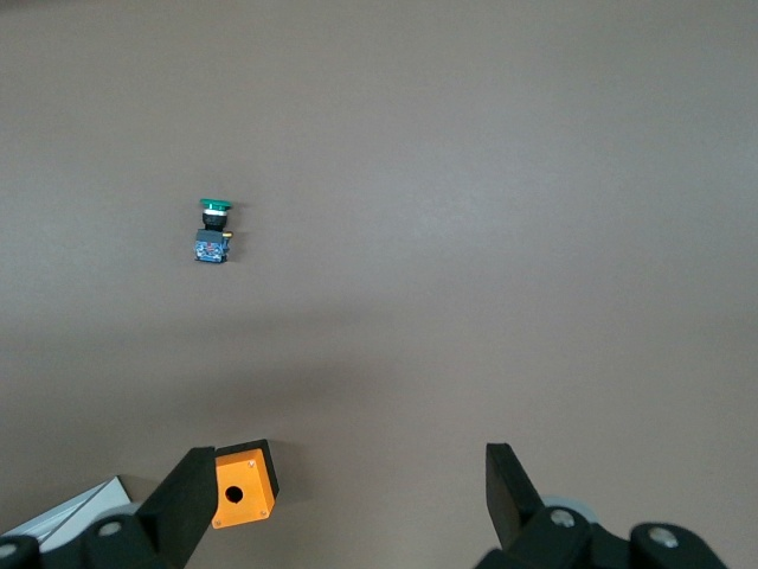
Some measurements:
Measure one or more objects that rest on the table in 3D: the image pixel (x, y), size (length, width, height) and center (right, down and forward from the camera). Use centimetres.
small blue toy figure: [211, 242]; [7.7, 4.1, 2.9]; [-20.6, -6.7, 58.4] cm

